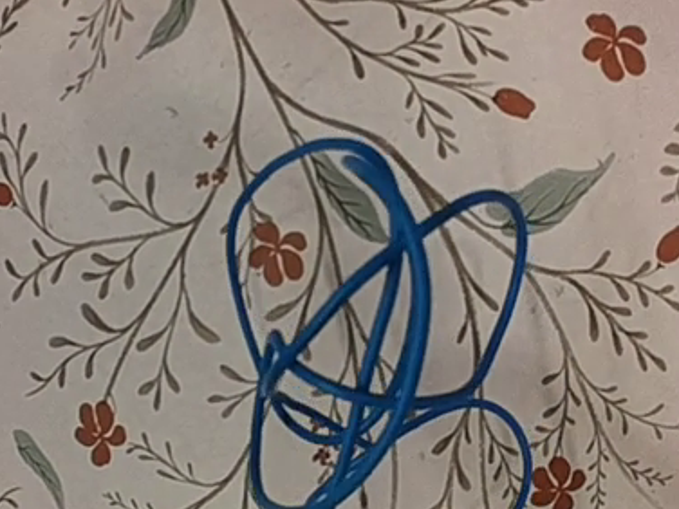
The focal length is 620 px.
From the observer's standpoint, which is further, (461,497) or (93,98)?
(93,98)

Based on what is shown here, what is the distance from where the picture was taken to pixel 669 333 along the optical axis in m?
0.13

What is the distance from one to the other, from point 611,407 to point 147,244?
123mm

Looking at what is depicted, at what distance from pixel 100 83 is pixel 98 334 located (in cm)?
7.0

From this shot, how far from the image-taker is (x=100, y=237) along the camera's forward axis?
0.522ft

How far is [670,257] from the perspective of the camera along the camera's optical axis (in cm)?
12.8

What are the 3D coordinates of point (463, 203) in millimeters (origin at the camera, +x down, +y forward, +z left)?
(-12, 139, -28)

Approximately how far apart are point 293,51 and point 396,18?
0.088 ft

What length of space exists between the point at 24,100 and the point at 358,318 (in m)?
0.12

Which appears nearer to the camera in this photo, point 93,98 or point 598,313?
point 598,313

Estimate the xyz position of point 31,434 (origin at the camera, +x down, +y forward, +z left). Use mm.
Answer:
(54, 165, 93)

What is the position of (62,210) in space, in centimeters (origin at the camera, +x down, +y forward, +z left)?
(-1.3, 16.2, 7.8)

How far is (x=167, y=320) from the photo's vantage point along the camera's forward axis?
6.09 inches

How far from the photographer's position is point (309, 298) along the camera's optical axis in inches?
5.77

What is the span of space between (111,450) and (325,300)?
0.08m

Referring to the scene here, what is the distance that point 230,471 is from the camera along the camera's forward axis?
15.1cm

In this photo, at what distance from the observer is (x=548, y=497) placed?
0.439 feet

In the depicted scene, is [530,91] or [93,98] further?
[93,98]

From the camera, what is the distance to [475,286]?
138 millimetres

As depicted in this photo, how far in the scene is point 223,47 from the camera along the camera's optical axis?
152 mm

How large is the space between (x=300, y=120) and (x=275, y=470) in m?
0.09
